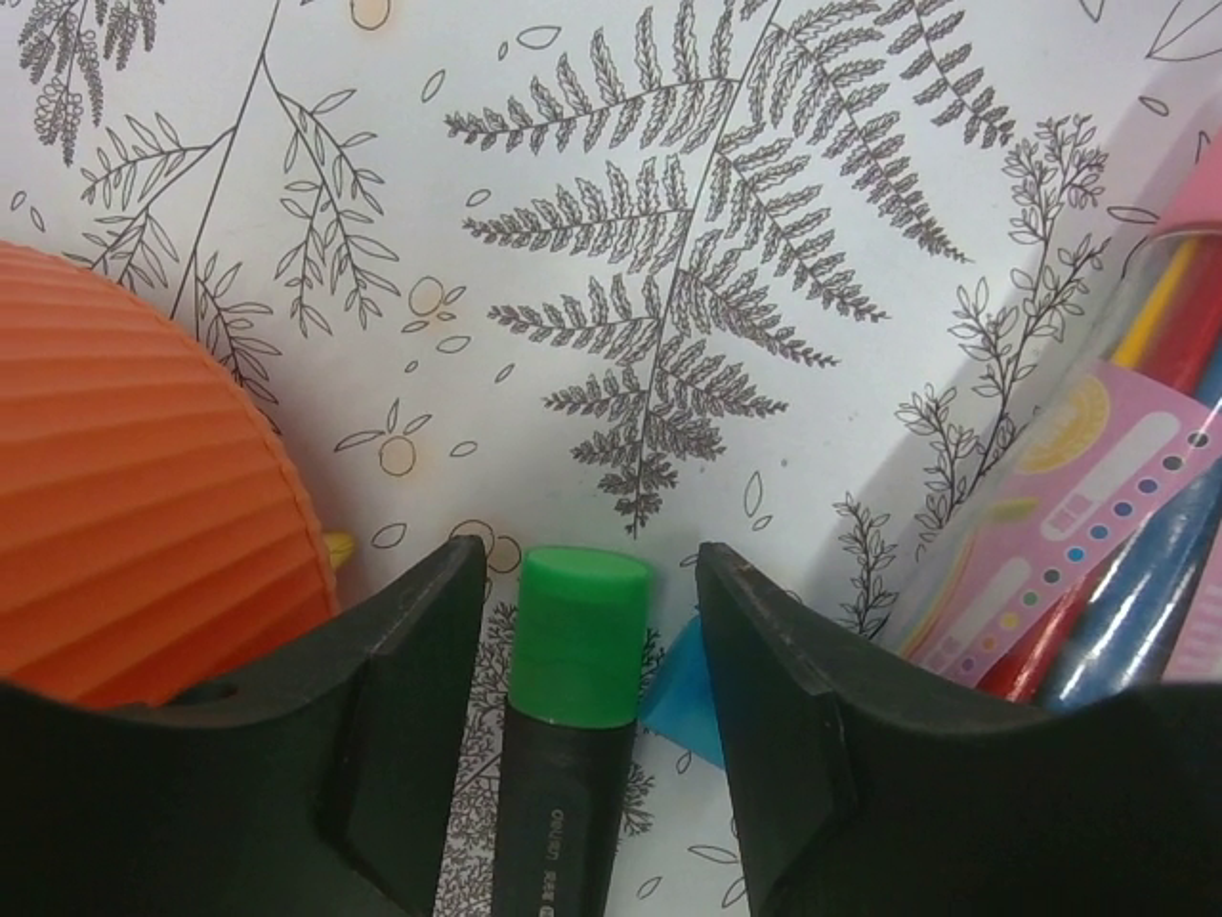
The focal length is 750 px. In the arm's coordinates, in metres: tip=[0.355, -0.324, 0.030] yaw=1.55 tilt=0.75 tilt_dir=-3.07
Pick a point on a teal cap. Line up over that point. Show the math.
Teal cap: at (583, 600)
Spot straight below the gripper: (589, 555)
Error right in the picture ≈ 0.000 m
Error up in the picture ≈ -0.007 m
Picture right, in the arm's axes = (cos(yaw), sin(yaw)) = (cos(1.55), sin(1.55)) = (0.021, 1.000)
Picture up, in the arm's axes = (-sin(yaw), cos(yaw)) = (-1.000, 0.021)
Move = error right × picture right + error up × picture up = 0.000 × (0.021, 1.000) + (-0.007) × (-1.000, 0.021) = (0.007, 0.000) m
New position = tip + move = (0.355, -0.324) + (0.007, 0.000) = (0.362, -0.324) m
Length of the move = √(0.007² + 0.000²) = 0.007 m
Already lined up (within 0.02 m)? 0.007 < 0.02, so yes
